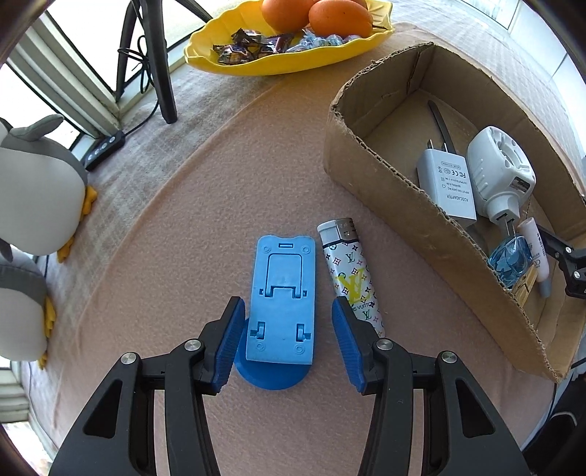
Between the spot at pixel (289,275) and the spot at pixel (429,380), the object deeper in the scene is the spot at pixel (289,275).
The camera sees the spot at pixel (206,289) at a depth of 143 millimetres.
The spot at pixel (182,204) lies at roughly 160 millimetres from the camera.
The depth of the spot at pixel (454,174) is 109 millimetres.
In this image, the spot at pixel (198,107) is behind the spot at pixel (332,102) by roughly 96 millimetres.
